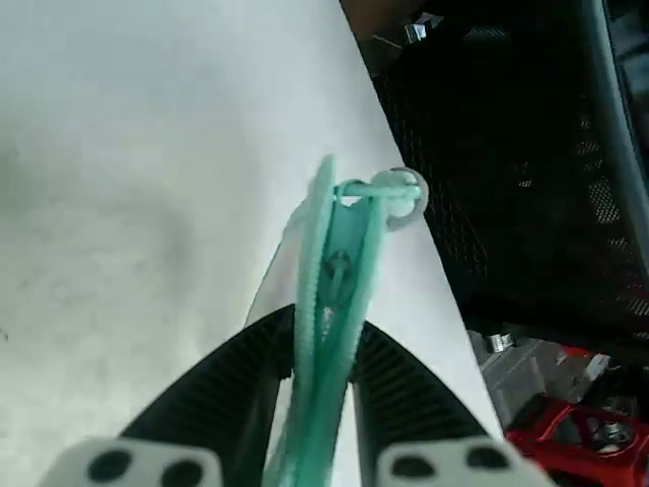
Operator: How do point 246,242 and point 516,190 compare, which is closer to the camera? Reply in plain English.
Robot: Point 246,242 is nearer the lens.
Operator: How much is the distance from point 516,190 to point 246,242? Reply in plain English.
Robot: It's about 31.8 centimeters.
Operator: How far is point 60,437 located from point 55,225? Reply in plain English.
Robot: Around 13.2 centimeters, point to point.
